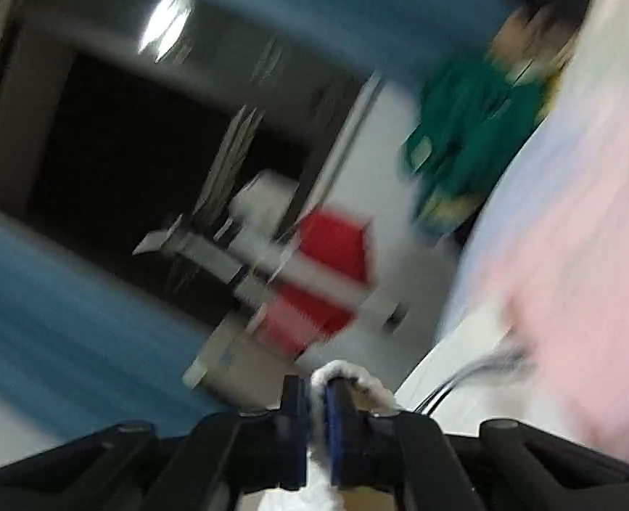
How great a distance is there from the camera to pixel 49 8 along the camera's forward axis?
191.5 centimetres

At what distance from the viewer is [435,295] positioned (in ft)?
6.020

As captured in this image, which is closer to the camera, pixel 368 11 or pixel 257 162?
pixel 368 11

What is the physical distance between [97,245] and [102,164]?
0.365 m

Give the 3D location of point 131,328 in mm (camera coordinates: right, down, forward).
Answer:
(-718, 285, 2029)

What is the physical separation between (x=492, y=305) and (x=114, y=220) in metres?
2.009

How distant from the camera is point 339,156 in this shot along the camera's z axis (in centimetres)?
183.6

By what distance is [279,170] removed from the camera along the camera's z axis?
6.853 ft

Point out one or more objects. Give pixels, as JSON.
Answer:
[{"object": "white garment", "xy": [326, 499]}]

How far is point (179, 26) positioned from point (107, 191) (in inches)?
30.14

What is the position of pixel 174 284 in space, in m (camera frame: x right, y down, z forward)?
(-0.623, 0.130, 2.355)

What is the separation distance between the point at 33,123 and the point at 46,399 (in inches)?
48.65

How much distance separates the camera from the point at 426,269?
1.848 metres

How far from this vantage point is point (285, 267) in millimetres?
1308

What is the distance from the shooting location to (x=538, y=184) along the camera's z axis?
0.532 metres

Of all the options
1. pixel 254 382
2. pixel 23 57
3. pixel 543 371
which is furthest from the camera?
pixel 23 57

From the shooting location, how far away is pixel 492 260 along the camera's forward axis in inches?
21.55

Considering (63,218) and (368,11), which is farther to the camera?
(63,218)
